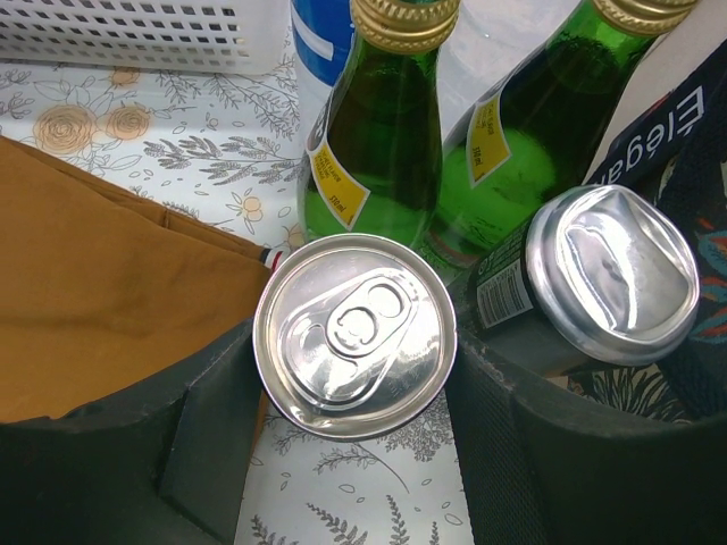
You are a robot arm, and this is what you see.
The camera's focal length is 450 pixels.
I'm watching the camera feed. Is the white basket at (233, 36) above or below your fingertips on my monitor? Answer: above
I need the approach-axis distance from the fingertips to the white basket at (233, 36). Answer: 19.0 cm
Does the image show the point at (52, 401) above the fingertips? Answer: no
